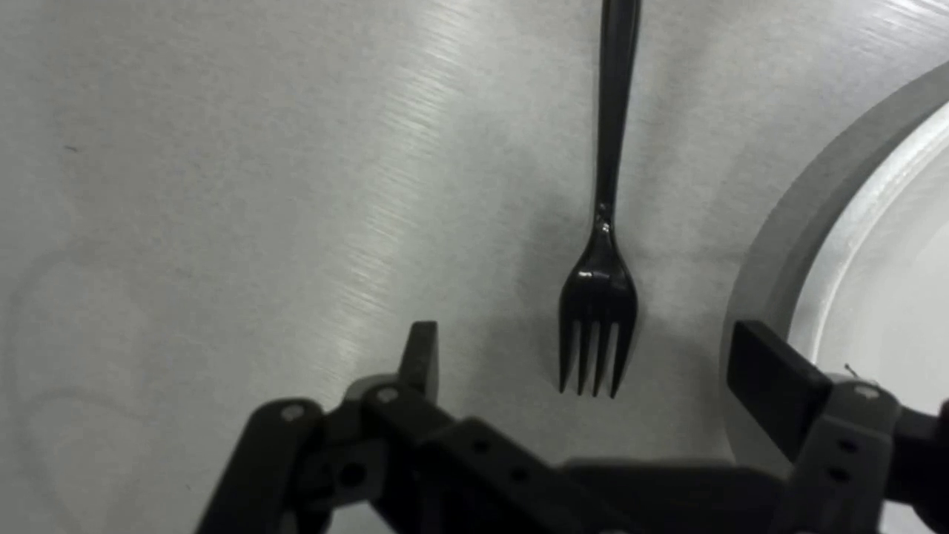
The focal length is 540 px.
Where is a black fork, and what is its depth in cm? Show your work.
Position in the image: (600, 286)
Endpoints: (597, 394), (601, 34)
Size in pixels = √((601 − 597)² + (394 − 34)²) = 360 px
Actual size ≈ 13.3 cm
Distance from the camera = focal length × actual size / size in pixels = 540 × 13.3 / 360 = 19.9 cm
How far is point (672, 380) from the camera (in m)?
0.211
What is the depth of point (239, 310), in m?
0.238
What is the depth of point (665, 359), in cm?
21.0
